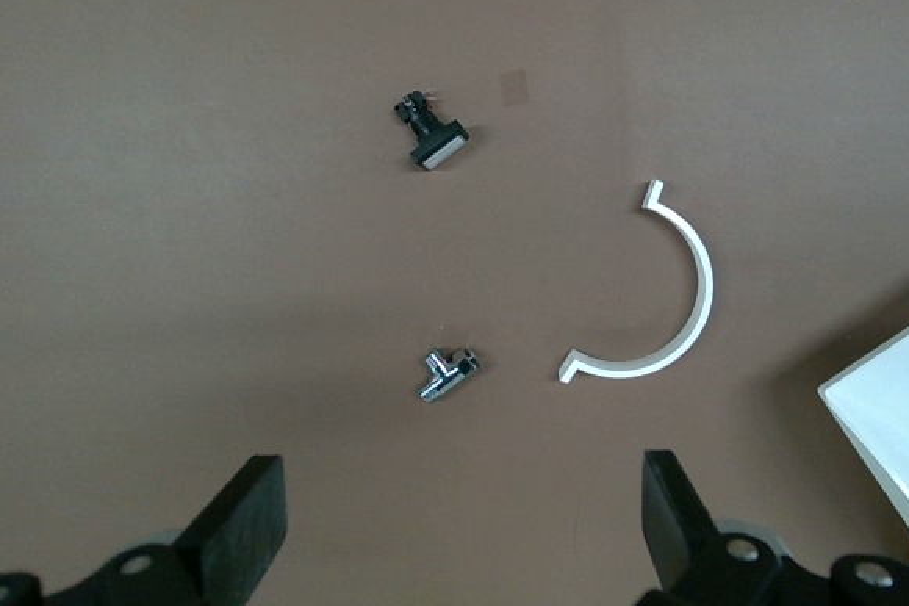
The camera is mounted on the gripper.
Laterally, the white curved strip @ (579, 362) lies away from the gripper tips by 75 mm right.
Depth-wise, along the approach, the white curved strip @ (579, 362) lies in front of the fingers by 368 mm.
